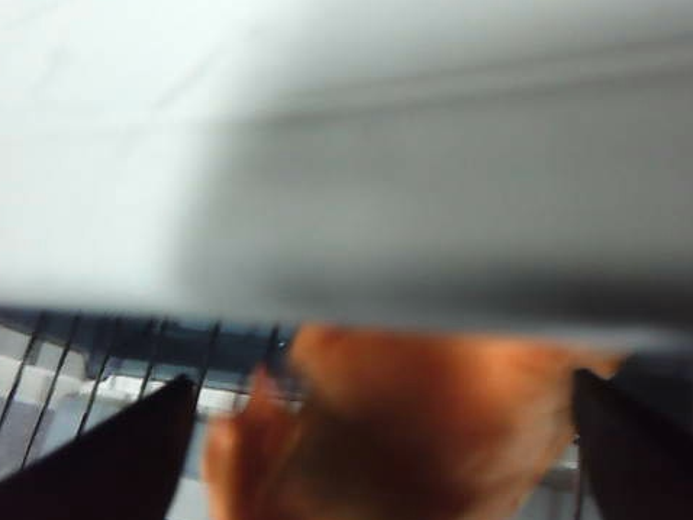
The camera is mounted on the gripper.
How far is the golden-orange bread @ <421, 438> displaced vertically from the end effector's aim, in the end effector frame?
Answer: 0.2 in down
